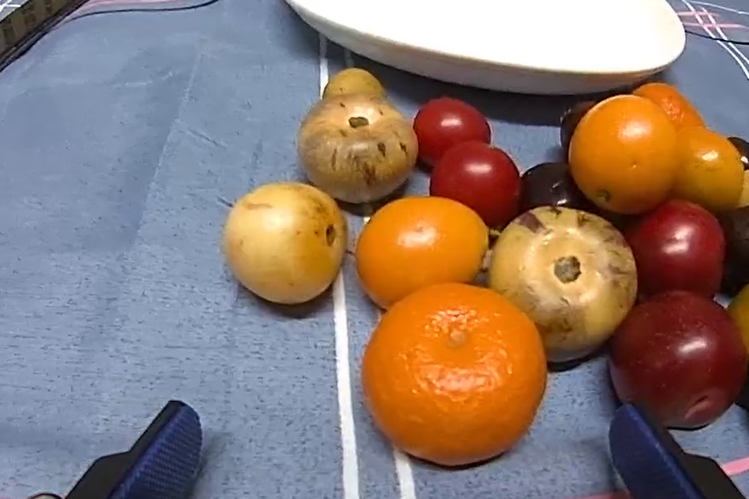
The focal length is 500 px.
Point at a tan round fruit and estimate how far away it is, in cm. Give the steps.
Position in the image: (559, 263)
Endpoints: (518, 215), (613, 330)
Span in the image = √((613 - 518)² + (330 - 215)²) = 149 px
Physical span ≈ 4.3 cm
Depth = focal length × physical span / span in the image = 500 × 4.3 / 149 = 14.4 cm
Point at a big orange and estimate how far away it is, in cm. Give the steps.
Position in the image: (455, 370)
Endpoints: (369, 339), (538, 407)
Span in the image = √((538 - 369)² + (407 - 339)²) = 182 px
Physical span ≈ 4.2 cm
Depth = focal length × physical span / span in the image = 500 × 4.2 / 182 = 11.5 cm
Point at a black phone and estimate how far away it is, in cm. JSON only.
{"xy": [56, 2], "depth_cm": 28.7}
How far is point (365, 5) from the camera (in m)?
0.276
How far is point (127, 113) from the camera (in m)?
0.206
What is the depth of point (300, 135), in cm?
17.0
